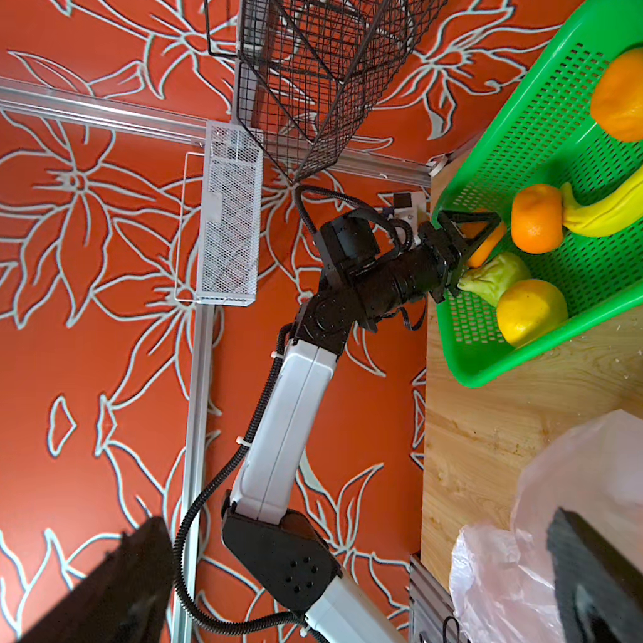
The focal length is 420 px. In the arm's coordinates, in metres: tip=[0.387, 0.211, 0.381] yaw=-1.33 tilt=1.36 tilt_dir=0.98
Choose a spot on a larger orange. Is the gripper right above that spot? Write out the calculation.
Larger orange: pixel (633, 103)
Where the gripper would land: right of the image
Error right in the image ≈ -0.110 m
Error up in the image ≈ 0.295 m
Image right, in the arm's axes = (cos(yaw), sin(yaw)) = (cos(-1.33), sin(-1.33)) = (0.238, -0.971)
Image up, in the arm's axes = (-sin(yaw), cos(yaw)) = (0.971, 0.238)
Move = error right * image right + error up * image up = -0.110 * (0.238, -0.971) + 0.295 * (0.971, 0.238) = (0.260, 0.177) m
Target = tip + move = (0.387, 0.211) + (0.260, 0.177) = (0.647, 0.388) m
Distance to move = sqrt(0.260^2 + 0.177^2) = 0.315 m
Lined up (within 0.02 m)? 0.315 >= 0.02, so no
